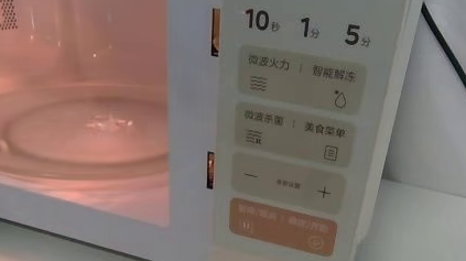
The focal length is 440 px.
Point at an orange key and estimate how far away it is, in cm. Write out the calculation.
Pixel: (282, 228)
Opposite edges: (229, 214), (335, 240)
Apparent span = √((335 − 229)² + (240 − 214)²) = 109 px
True span ≈ 6.0 cm
Distance = focal length × true span / apparent span = 440 × 6.0 / 109 = 24.2 cm
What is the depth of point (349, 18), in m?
0.181
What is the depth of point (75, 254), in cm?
33.2
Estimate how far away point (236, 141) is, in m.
0.219
